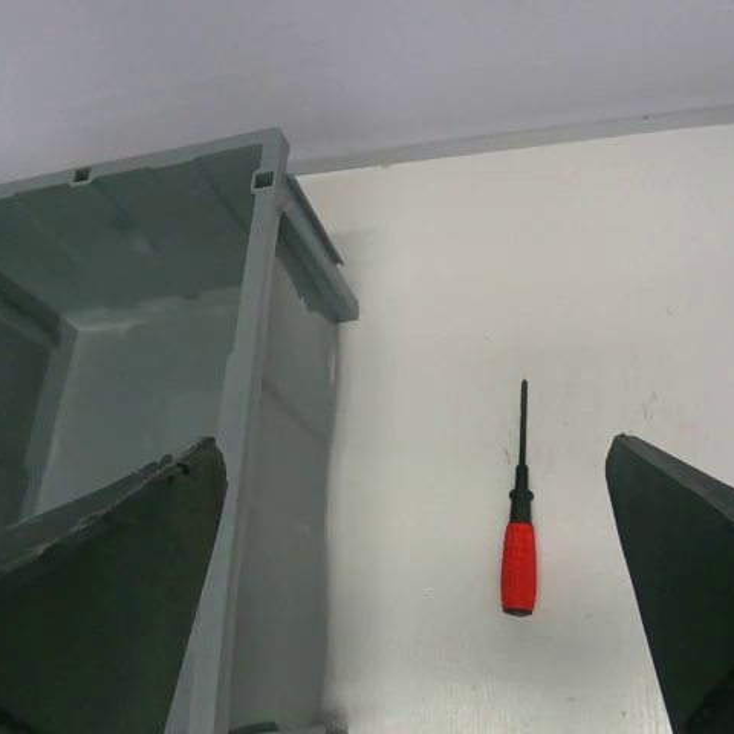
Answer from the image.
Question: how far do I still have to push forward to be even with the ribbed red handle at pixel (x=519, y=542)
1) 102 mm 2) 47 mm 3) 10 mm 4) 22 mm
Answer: 1)

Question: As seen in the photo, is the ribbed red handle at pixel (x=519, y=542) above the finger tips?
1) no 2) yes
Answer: 1)

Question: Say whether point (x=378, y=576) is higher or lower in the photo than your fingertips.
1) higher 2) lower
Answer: 2)

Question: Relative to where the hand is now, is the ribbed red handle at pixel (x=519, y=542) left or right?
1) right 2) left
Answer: 1)

